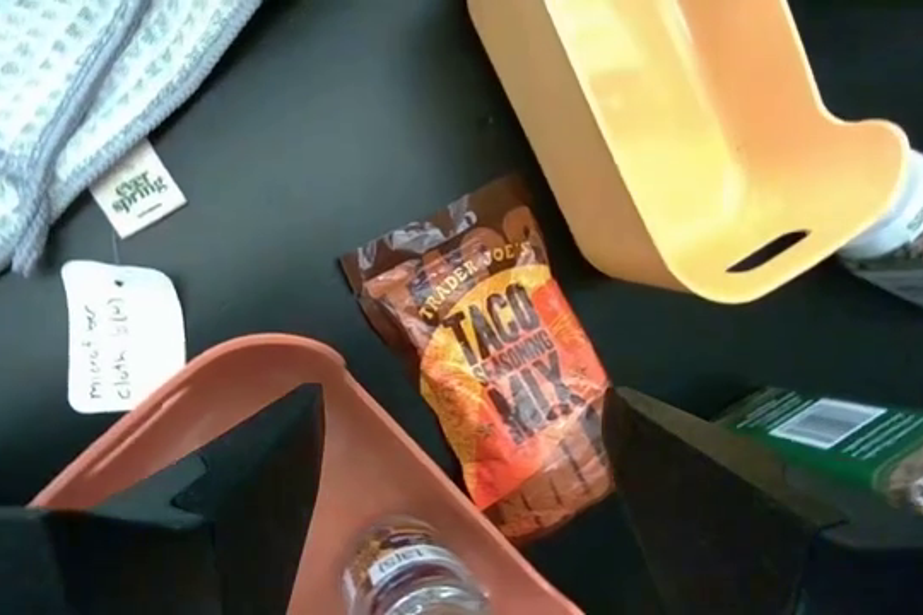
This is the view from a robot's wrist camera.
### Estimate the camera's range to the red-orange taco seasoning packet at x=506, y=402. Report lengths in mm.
about 201 mm

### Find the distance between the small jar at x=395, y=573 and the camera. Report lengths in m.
about 0.170 m

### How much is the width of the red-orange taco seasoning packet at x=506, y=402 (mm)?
about 65 mm

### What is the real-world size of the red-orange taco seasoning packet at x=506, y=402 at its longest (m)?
about 0.122 m

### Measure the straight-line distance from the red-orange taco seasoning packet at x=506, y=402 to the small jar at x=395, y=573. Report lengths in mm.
about 70 mm

